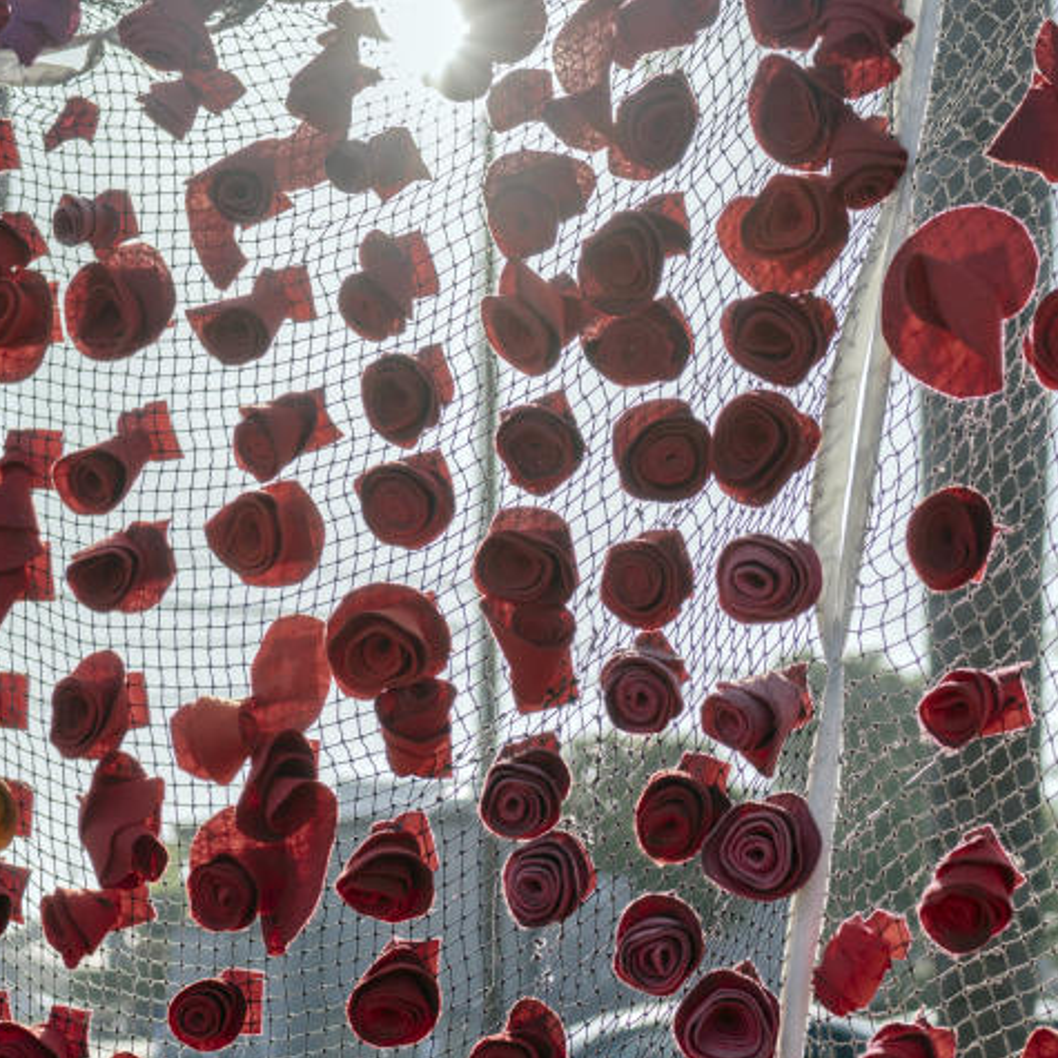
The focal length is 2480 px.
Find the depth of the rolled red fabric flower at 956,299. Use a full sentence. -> The rolled red fabric flower at 956,299 has a depth from the camera of 1.159 m.
